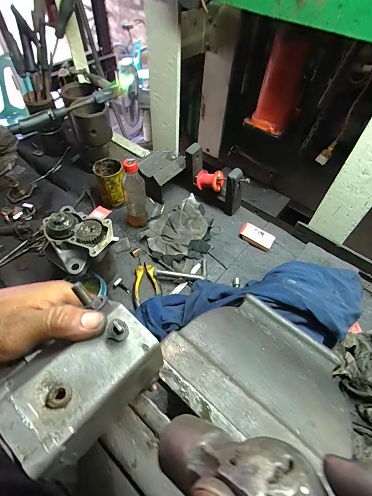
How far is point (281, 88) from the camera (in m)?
0.71
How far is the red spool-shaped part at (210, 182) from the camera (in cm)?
73.0
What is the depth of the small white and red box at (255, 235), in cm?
70.8
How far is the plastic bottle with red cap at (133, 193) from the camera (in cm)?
65.6
